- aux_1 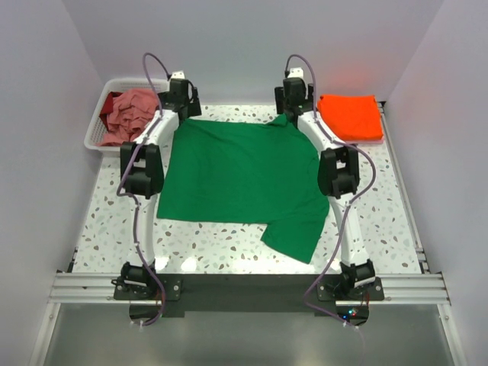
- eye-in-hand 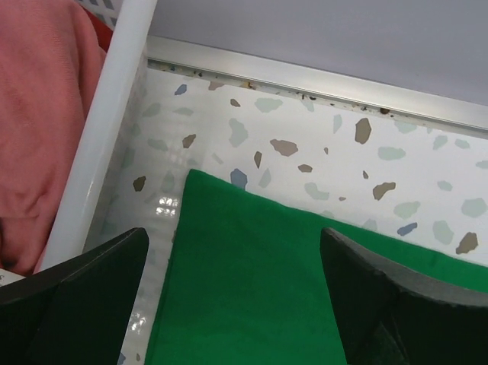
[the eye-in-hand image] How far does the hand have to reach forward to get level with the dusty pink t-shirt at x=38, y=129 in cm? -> 4.1 centimeters
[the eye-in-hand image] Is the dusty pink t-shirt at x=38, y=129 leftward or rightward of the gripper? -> Left
